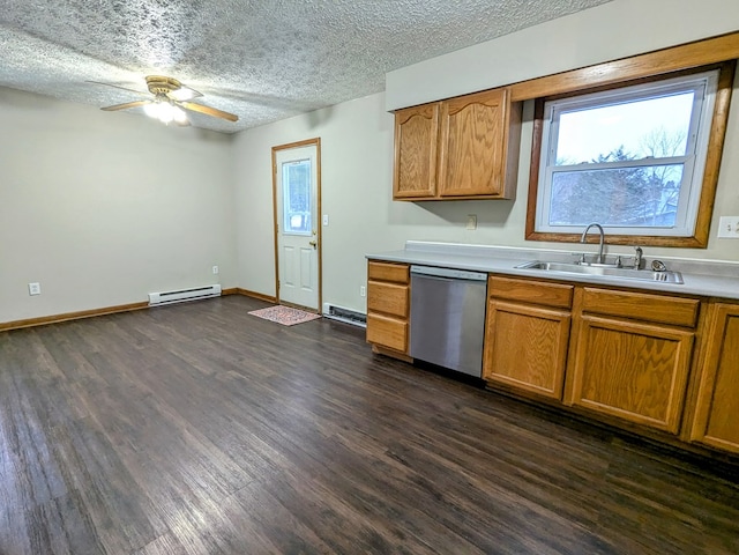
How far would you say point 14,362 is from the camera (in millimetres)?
2826

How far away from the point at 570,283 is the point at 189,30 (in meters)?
2.79

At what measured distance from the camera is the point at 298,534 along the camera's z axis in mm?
1333

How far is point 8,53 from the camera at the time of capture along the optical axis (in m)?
2.63

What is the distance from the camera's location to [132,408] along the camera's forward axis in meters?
2.18

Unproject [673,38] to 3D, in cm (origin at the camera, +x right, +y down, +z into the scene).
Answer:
(157, -123, 185)

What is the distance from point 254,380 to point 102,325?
2346mm

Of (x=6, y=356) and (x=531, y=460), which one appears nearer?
(x=531, y=460)

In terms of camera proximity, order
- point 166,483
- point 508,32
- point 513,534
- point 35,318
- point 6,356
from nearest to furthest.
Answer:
point 513,534 < point 166,483 < point 508,32 < point 6,356 < point 35,318

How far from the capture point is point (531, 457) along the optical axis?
178 cm

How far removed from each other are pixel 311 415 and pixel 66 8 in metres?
2.73

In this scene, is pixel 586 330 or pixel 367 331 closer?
pixel 586 330

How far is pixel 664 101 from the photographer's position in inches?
84.0

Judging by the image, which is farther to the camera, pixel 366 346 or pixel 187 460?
pixel 366 346

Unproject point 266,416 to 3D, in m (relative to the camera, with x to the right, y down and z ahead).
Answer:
(-0.61, 0.83, 2.12)

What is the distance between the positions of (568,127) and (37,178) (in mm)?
4858

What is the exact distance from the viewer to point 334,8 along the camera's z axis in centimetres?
204

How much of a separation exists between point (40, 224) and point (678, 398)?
5.36 metres

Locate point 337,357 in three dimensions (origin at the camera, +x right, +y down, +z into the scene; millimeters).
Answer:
(-267, 675, 3008)

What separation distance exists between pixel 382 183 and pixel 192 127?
2.96m

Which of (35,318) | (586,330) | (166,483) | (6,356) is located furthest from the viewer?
(35,318)

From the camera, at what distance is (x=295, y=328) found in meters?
3.76

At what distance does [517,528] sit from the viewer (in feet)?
4.49
